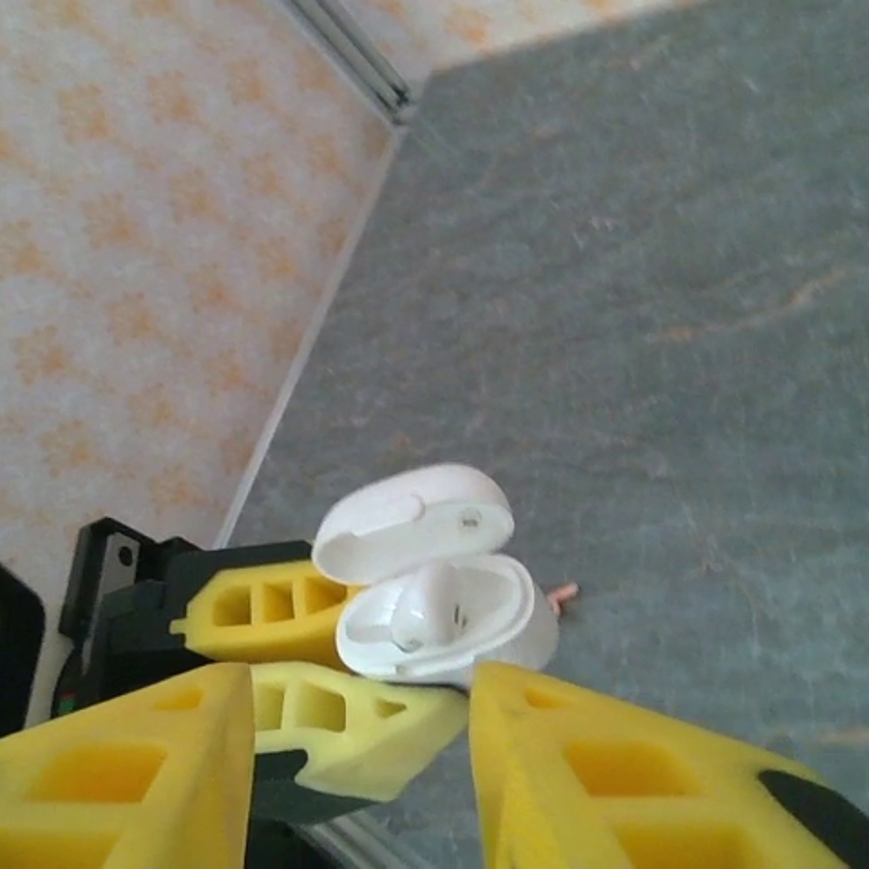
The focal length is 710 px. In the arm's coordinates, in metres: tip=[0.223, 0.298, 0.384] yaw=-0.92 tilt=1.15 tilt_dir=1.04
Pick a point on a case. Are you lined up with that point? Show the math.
Case: pixel (471, 625)
Spot straight below the gripper: (865, 817)
Error right in the image ≈ -0.014 m
Error up in the image ≈ 0.023 m
Image right, in the arm's axes = (cos(yaw), sin(yaw)) = (cos(-0.92), sin(-0.92)) = (0.606, -0.796)
Image up, in the arm's axes = (-sin(yaw), cos(yaw)) = (0.796, 0.606)
Move = error right × image right + error up × image up = -0.014 × (0.606, -0.796) + 0.023 × (0.796, 0.606) = (0.010, 0.025) m
Target = tip + move = (0.223, 0.298) + (0.010, 0.025) = (0.233, 0.323) m
Length of the move = √(0.010² + 0.025²) = 0.027 m
Lined up (within 0.02 m)? 0.027 ≥ 0.02, so no
